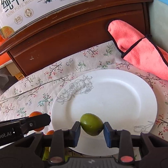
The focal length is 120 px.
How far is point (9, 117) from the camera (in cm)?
29.8
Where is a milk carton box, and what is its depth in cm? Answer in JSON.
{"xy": [32, 6], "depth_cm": 24.6}
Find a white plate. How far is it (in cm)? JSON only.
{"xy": [109, 91], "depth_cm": 25.2}
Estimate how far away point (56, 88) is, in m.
0.315
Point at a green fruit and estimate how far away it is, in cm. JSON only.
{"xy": [91, 124], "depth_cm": 13.6}
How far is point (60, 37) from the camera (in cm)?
30.0
